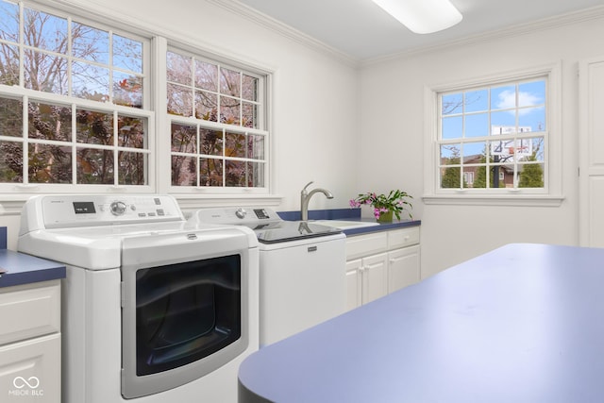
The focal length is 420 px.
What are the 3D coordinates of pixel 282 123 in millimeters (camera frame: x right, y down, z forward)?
(-164, -665, 3543)

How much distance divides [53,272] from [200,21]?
6.80 feet

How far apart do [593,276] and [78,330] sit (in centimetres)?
161

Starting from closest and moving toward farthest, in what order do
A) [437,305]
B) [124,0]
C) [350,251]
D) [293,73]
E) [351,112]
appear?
[437,305] → [124,0] → [350,251] → [293,73] → [351,112]

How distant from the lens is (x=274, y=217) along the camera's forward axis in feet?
9.77

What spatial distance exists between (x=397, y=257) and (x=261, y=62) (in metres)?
2.02

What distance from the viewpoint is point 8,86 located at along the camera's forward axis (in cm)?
204

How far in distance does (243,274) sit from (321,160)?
87.2 inches

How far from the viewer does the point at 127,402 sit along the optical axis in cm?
150

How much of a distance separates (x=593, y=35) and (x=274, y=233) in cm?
294

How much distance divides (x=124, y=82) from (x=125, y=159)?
1.53ft

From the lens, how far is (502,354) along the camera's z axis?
536 millimetres

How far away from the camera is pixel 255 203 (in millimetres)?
3270

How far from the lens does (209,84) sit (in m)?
3.07

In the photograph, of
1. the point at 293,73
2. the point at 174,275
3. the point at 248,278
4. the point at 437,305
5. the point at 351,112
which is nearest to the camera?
the point at 437,305

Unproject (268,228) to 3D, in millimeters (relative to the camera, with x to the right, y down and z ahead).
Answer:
(-202, 165, 2521)

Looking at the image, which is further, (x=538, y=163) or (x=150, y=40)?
(x=538, y=163)

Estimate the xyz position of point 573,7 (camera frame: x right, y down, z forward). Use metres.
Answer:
(2.05, -1.47, 3.15)

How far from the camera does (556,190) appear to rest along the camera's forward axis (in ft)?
11.0

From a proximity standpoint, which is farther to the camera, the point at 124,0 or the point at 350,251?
the point at 350,251

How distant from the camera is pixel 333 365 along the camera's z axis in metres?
0.48

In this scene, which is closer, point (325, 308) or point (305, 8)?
point (325, 308)

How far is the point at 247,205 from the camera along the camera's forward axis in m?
3.20
